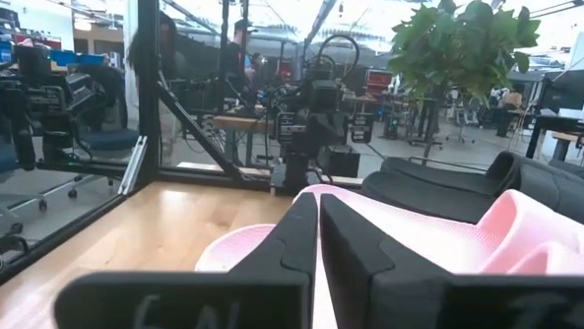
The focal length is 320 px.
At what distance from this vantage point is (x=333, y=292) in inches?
3.41

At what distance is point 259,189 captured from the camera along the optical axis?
77.9cm

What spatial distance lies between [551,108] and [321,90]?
4.525 m

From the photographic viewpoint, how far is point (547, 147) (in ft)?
12.458

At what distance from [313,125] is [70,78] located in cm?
62.2

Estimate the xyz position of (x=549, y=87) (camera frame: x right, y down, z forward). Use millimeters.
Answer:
(3136, -942, 3900)

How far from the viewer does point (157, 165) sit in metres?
0.784

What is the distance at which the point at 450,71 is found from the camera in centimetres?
53.7

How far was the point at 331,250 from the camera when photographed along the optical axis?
0.287 ft

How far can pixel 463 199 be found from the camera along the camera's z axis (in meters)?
0.296

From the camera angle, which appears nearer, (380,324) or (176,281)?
(176,281)

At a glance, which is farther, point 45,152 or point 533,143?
point 533,143

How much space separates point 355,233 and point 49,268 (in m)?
0.496

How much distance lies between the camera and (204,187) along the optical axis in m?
0.765

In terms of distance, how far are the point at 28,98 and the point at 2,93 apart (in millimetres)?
65

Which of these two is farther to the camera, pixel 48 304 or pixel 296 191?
pixel 296 191

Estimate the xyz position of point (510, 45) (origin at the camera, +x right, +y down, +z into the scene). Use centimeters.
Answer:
(34.2, -18.5, 49.9)

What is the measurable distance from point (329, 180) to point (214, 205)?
11.90 inches

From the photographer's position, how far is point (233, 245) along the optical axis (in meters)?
0.174

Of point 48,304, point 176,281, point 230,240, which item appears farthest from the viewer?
point 48,304

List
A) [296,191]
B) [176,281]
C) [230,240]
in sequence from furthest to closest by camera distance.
[296,191] → [230,240] → [176,281]

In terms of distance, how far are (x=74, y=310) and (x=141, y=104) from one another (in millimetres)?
788

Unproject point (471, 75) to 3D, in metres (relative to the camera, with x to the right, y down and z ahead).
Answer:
(0.298, -0.148, 0.531)
